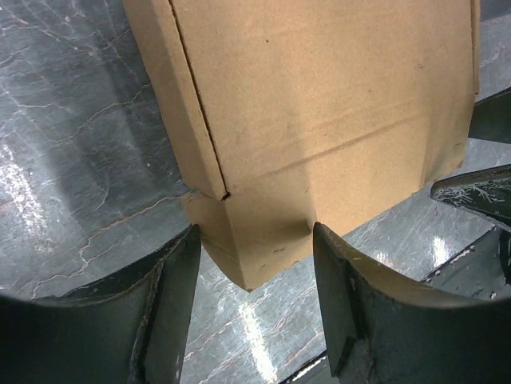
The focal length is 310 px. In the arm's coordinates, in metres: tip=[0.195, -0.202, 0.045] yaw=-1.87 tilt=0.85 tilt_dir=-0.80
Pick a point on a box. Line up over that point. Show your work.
Box: at (309, 111)
Going straight down, the gripper lands at: (255, 233)
Gap right in the picture: about 0.016 m
Gap up in the picture: about 0.055 m
Picture right, in the arm's axes = (cos(yaw), sin(yaw)) = (cos(-1.87), sin(-1.87)) = (-0.295, -0.956)
Picture up, in the arm's axes = (-sin(yaw), cos(yaw)) = (0.956, -0.295)
Move = gap right * picture right + gap up * picture up = 0.016 * (-0.295, -0.956) + 0.055 * (0.956, -0.295) = (0.048, -0.032) m
Target = tip + move = (0.195, -0.202) + (0.048, -0.032) = (0.243, -0.234) m
Distance to move = sqrt(0.048^2 + (-0.032)^2) = 0.058 m
Lined up before the move (within 0.02 m)? 0.058 >= 0.02, so no
